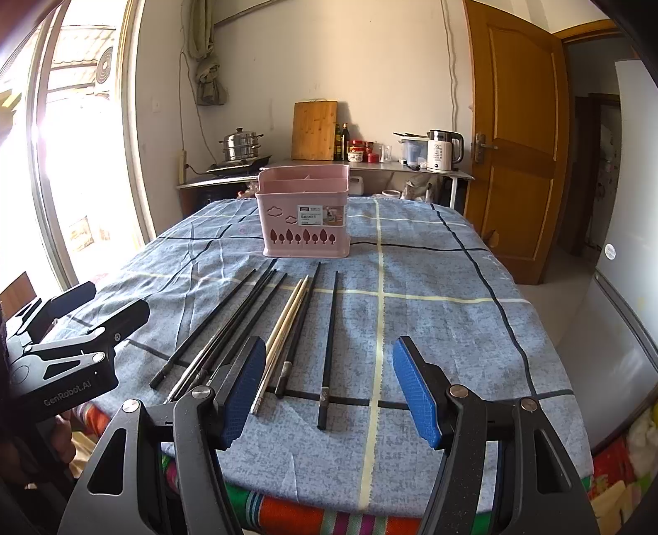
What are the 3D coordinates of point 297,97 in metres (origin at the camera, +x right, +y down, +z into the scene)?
(-0.220, -1.224, 1.528)

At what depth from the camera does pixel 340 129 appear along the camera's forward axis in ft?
5.199

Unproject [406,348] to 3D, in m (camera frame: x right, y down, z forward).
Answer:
(0.033, 0.034, 0.102)

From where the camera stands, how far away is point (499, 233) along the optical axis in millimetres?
1402

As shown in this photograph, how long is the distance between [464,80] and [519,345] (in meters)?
1.894

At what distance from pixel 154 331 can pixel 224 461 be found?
0.198 metres

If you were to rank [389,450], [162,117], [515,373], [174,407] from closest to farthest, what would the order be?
1. [174,407]
2. [389,450]
3. [515,373]
4. [162,117]

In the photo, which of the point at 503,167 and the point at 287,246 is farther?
the point at 503,167

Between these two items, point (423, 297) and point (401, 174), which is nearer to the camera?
point (423, 297)

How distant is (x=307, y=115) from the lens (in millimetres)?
1551

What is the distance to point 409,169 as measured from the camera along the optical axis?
4.291 feet

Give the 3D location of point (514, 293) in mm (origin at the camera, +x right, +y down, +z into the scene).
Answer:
(272, 34, 300)

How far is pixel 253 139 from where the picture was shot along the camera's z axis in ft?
4.850

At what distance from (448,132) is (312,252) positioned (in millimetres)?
1186

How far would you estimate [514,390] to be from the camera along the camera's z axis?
173 mm

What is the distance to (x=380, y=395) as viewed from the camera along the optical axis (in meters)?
0.194

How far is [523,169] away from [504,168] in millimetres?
151

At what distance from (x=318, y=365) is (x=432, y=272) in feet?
0.743

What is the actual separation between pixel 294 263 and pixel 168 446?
315 mm

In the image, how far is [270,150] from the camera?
5.727 ft

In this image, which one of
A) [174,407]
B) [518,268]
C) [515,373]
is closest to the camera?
[174,407]

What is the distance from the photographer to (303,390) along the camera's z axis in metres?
0.203
